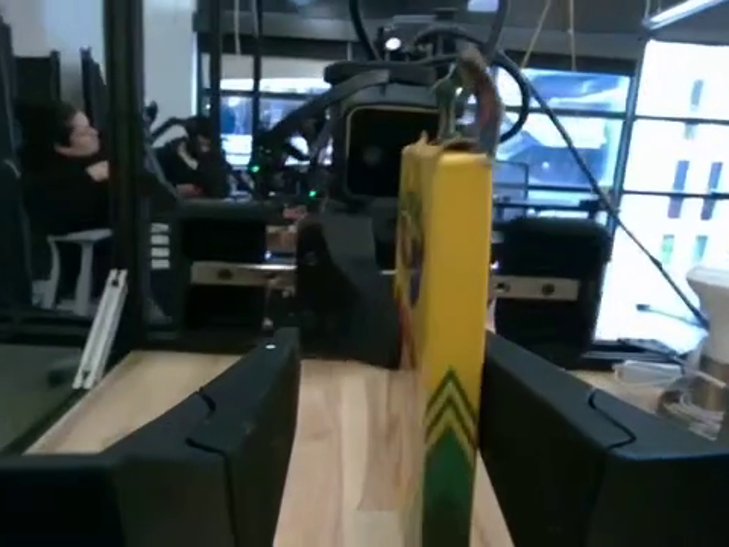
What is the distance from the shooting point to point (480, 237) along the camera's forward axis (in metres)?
0.082

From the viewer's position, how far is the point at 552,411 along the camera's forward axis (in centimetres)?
7.4

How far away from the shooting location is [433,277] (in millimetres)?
84

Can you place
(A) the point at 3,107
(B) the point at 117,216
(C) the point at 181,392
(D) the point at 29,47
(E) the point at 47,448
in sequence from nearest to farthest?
(E) the point at 47,448 < (C) the point at 181,392 < (B) the point at 117,216 < (A) the point at 3,107 < (D) the point at 29,47

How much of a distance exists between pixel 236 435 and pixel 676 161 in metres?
4.693

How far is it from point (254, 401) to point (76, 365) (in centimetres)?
63.7

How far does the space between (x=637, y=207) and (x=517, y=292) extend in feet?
14.502

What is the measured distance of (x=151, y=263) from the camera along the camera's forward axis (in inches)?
24.35

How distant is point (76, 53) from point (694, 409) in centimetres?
346.3

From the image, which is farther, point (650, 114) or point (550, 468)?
point (650, 114)

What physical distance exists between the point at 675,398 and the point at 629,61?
4011mm

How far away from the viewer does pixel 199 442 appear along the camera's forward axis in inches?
2.36

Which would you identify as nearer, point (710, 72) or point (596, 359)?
point (596, 359)

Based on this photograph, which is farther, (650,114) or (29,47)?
(650,114)

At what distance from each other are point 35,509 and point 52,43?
11.415ft

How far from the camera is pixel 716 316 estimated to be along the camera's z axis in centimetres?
51.3

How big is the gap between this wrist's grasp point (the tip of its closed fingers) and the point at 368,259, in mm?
71

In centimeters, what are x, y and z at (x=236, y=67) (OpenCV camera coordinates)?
(-77.7, -124.3, 296.5)

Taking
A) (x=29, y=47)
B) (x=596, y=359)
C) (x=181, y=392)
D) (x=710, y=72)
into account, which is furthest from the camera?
(x=710, y=72)

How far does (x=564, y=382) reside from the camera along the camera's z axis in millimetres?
82

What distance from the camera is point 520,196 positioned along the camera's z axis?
419.3cm

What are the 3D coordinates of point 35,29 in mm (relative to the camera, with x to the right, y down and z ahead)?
(-1805, -1338, 2625)

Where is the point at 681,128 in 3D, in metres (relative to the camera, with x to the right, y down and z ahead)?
(2.430, -1.115, 3.899)

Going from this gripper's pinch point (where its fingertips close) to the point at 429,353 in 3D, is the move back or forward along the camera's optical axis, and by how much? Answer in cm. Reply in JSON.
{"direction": "back", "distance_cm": 2.3}

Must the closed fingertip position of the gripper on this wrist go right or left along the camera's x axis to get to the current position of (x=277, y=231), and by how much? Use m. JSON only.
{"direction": "left", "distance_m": 0.042}

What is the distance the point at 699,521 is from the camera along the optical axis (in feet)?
0.161

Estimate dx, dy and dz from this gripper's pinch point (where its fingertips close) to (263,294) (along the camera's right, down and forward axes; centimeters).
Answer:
(-4.9, -0.9, 10.2)
